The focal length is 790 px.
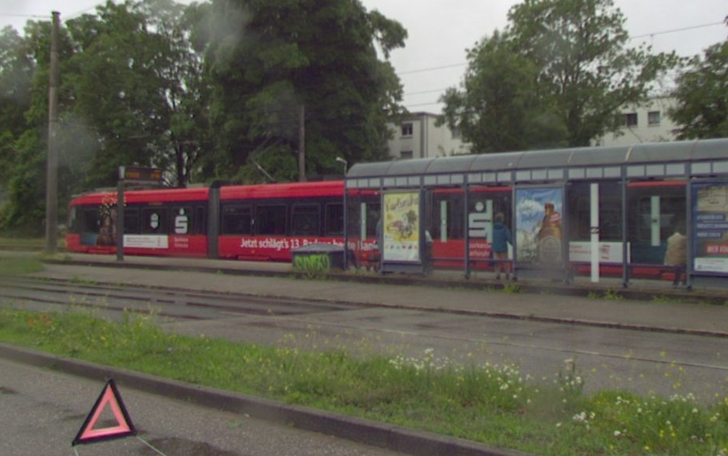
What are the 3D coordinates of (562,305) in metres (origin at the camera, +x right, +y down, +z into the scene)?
(3.89, 1.48, 15.69)

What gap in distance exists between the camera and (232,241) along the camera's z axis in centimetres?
3304

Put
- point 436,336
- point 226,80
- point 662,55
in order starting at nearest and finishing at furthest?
point 436,336 → point 226,80 → point 662,55

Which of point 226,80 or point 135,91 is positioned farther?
point 135,91

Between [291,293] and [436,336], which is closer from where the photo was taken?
[436,336]

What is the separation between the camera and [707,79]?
191 ft

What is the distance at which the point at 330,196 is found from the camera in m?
29.7

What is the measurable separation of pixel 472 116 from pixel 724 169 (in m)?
40.0

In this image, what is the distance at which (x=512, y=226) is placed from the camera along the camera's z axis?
18329mm

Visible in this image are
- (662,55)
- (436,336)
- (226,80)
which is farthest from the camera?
(662,55)

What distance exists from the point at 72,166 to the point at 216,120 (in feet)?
48.0

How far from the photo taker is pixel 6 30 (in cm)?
6655

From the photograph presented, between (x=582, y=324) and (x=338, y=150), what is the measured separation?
3461 centimetres

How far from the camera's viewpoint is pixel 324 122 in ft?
155

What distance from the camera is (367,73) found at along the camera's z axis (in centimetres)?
4565

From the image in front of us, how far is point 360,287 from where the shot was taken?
20.5 metres

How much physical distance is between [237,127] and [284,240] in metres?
15.6

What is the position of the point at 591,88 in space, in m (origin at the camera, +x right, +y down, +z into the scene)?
(17.91, -10.72, 62.51)

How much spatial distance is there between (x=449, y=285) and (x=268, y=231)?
17.5m

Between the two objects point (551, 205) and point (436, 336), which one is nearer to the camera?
point (436, 336)

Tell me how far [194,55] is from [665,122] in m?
43.8

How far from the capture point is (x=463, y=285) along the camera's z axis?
18.8 metres

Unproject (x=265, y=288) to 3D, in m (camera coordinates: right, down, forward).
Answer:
(-2.58, 1.52, 20.65)
